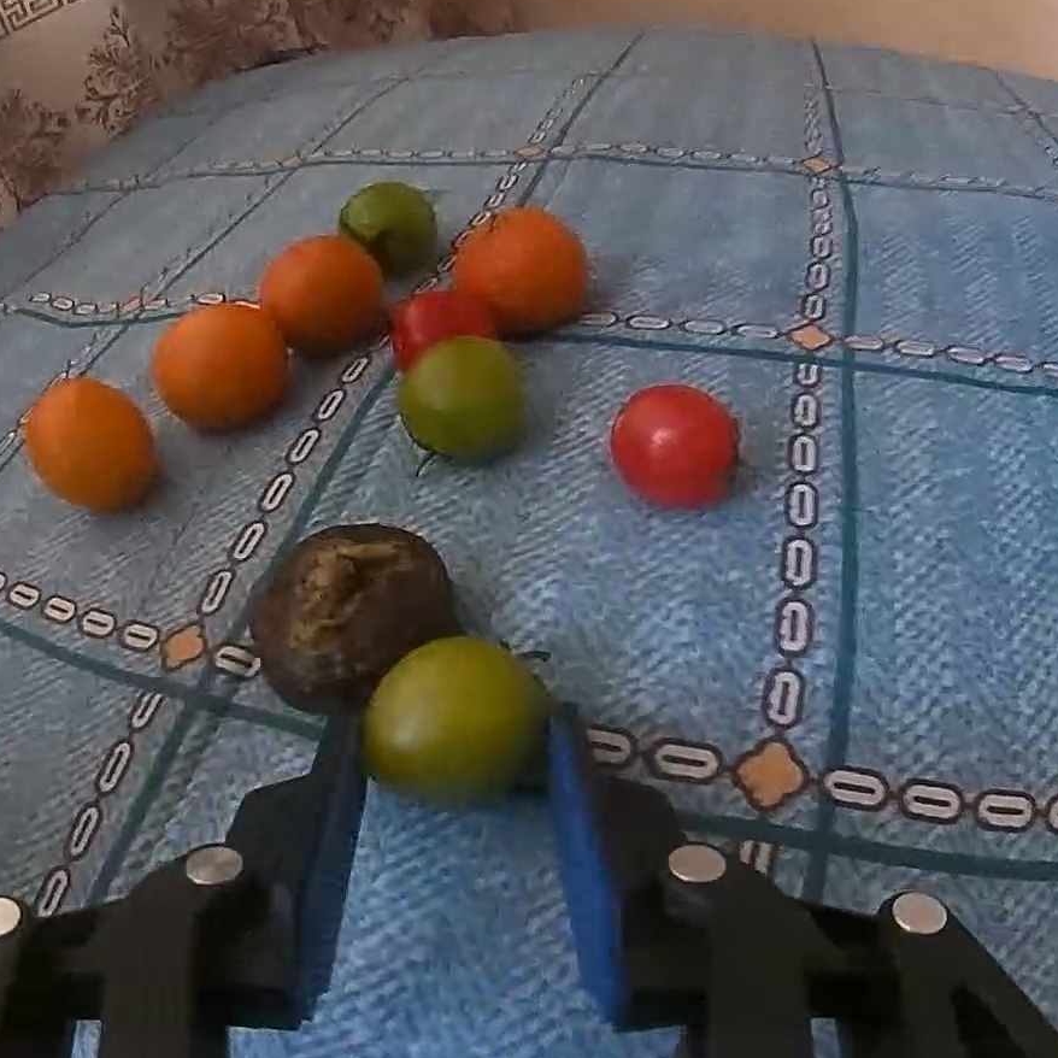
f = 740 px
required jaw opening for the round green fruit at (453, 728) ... 1.1 in
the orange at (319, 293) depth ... 8.3 in
